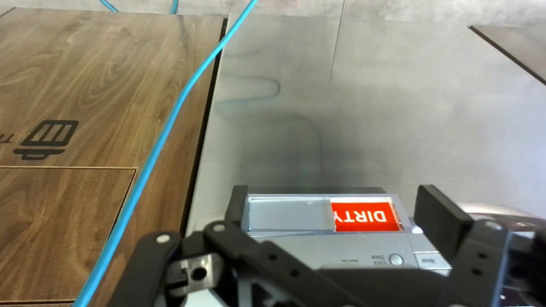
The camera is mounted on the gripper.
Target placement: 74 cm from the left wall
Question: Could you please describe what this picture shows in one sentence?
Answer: A black gripper is open around a sign reading "DIRTY" on a grey appliance-like panel, with a smooth grey surface behind it and a blue cord running past wood-look panels on the left.

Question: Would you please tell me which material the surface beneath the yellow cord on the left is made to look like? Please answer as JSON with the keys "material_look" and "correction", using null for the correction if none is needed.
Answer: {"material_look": "wood", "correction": "The cord is blue, not yellow."}

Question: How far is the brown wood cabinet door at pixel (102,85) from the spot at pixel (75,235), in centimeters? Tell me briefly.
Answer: About 28.0 centimeters apart.

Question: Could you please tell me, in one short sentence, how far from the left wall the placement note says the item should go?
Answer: The note says it should go 74 cm from the left wall.

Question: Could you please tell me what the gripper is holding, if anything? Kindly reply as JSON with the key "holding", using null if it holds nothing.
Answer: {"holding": null}

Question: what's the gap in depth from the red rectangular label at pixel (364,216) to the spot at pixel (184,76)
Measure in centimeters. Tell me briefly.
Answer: Around 21.9 centimeters, I think.

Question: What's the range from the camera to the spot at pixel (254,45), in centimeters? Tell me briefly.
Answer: Depth: 60.8 centimeters.

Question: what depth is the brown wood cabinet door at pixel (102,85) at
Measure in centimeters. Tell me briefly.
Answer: Roughly 49.2 centimeters.

